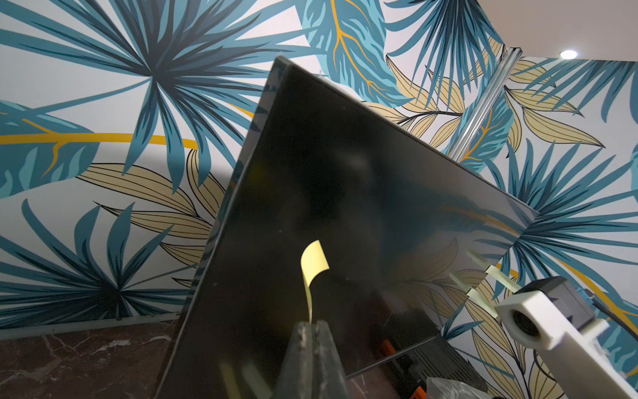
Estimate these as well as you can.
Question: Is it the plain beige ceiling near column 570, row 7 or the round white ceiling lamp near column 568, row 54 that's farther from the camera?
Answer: round white ceiling lamp

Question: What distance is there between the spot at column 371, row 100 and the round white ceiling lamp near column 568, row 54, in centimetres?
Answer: 58.7

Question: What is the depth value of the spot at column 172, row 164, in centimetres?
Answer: 45.0

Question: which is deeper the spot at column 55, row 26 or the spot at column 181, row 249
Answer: spot at column 181, row 249

